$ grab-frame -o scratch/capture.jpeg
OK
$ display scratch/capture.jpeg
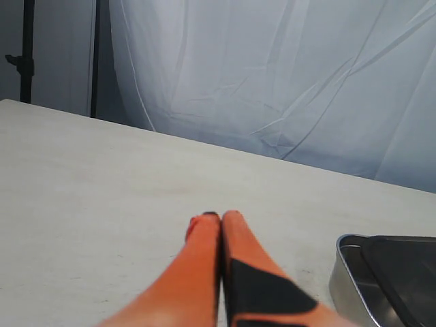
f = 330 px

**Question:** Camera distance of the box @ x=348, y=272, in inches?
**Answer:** About 14 inches.

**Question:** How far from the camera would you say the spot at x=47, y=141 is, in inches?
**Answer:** About 22 inches.

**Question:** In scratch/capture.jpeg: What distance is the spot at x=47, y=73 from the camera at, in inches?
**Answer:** About 36 inches.

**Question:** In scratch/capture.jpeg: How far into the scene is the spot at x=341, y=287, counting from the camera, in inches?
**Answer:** About 15 inches.

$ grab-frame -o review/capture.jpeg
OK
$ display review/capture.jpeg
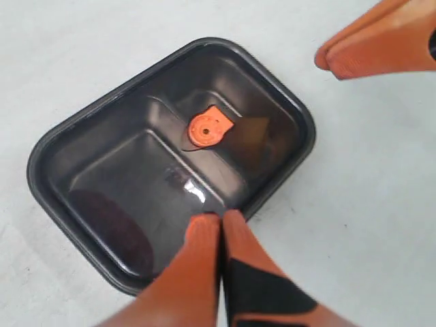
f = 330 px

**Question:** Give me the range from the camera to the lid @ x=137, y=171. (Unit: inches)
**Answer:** About 12 inches.

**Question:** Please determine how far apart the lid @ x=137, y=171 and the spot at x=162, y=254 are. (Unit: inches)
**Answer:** About 3 inches.

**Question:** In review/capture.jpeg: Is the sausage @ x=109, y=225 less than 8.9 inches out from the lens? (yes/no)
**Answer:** No.

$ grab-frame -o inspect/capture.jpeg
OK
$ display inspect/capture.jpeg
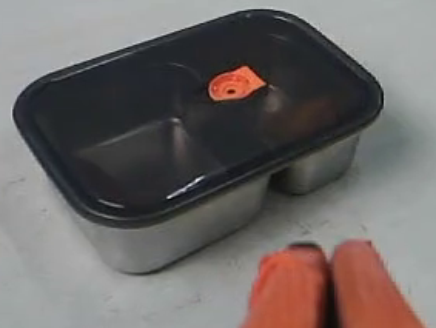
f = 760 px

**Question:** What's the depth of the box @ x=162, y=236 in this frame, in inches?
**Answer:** About 17 inches.

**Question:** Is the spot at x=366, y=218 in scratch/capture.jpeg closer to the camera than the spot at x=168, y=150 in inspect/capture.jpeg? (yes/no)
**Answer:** No.

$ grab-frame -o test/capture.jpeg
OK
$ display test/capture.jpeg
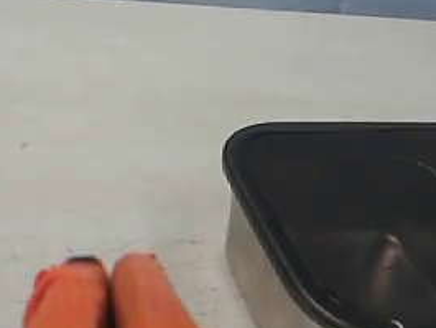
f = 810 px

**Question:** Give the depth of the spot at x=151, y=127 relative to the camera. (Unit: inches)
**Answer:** About 20 inches.

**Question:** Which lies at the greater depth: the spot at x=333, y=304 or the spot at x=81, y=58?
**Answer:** The spot at x=81, y=58.

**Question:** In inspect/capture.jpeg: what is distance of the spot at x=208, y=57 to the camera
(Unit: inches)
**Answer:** About 21 inches.

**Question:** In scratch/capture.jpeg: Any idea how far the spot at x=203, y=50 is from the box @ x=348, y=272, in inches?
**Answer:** About 19 inches.

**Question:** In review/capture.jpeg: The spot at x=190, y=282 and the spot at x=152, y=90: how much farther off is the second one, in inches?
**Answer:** About 10 inches.

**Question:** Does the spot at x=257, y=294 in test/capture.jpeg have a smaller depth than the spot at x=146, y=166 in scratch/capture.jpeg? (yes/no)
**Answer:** Yes.

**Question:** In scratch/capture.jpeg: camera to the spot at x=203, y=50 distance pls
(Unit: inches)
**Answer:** About 27 inches.

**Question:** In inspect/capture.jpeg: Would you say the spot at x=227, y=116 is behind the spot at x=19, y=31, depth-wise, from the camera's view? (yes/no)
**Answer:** No.

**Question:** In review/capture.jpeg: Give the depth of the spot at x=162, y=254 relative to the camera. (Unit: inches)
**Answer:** About 11 inches.

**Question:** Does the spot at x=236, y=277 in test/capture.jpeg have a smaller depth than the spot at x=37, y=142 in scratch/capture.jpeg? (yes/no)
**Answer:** Yes.

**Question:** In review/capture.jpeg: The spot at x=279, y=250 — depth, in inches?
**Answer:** About 13 inches.

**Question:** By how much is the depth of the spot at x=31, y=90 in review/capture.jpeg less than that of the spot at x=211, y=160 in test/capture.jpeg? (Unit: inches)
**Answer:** 6 inches.

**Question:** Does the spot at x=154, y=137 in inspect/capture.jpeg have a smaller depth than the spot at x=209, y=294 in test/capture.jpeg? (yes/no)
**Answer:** No.

